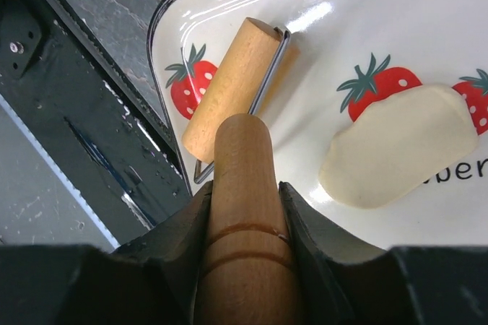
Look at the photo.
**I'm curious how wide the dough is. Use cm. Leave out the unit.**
6.2

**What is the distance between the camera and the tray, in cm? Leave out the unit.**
17.5

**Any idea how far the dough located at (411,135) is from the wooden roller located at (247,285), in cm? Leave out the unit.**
15.7

